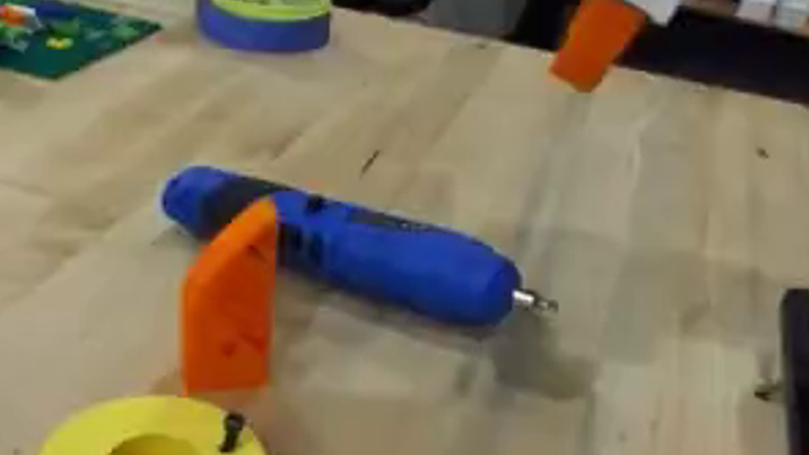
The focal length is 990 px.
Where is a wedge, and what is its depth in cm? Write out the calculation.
Location: (232, 287)
Endpoints: (180, 296), (269, 302)
Size in the image = sqrt((269 - 180)^2 + (302 - 296)^2) = 89 px
True size ≈ 3.9 cm
Distance = focal length * true size / size in the image = 990 * 3.9 / 89 = 43.4 cm
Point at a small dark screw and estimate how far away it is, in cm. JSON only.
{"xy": [232, 431], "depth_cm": 39.6}
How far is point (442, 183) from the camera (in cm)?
67.2
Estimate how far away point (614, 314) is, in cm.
55.5
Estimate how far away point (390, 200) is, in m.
0.64
